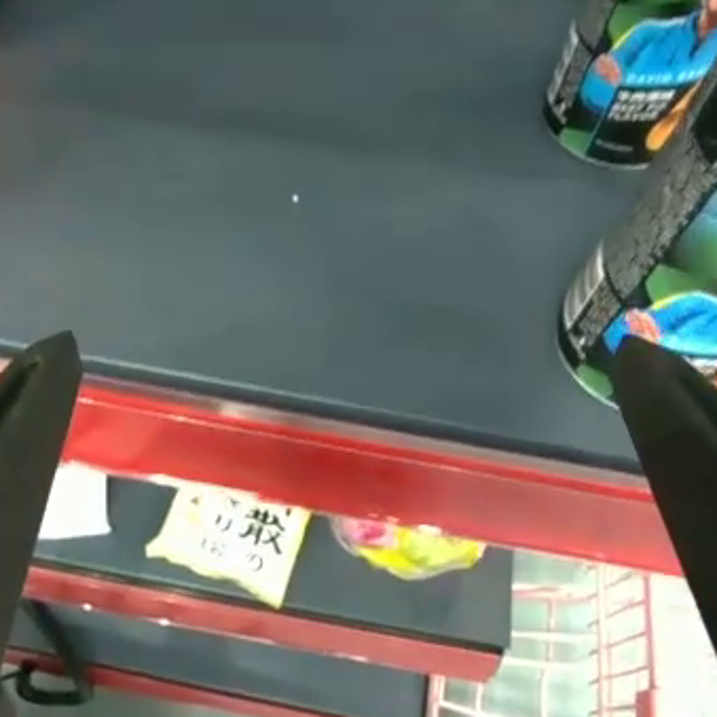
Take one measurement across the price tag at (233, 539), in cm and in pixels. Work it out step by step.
Real size ≈ 12.6 cm
Opposite edges: (165, 517), (295, 560)
Size in pixels = √((295 - 165)² + (560 - 517)²) = 137 px
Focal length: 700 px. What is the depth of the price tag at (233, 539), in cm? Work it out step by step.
Distance from the camera = focal length × real size / size in pixels = 700 × 12.6 / 137 = 64.4 cm
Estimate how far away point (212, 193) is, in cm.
31.3
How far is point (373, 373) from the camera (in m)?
0.27
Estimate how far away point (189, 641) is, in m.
0.99
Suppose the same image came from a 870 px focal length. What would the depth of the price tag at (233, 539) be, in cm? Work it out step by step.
Distance from the camera = focal length × real size / size in pixels = 870 × 12.6 / 137 = 80.0 cm
